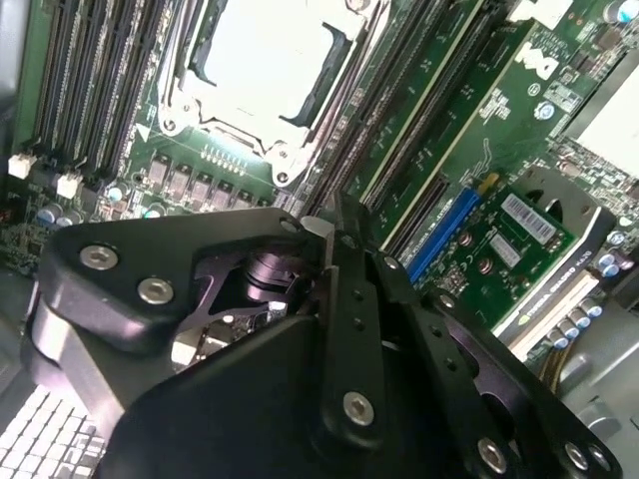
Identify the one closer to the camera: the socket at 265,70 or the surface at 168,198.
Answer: The socket at 265,70.
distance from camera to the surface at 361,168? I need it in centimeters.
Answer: Roughly 18.9 cm.
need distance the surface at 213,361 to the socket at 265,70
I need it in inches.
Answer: Roughly 5.0 in.
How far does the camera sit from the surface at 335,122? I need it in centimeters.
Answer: Roughly 17.8 cm.
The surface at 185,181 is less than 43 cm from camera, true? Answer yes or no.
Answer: Yes.
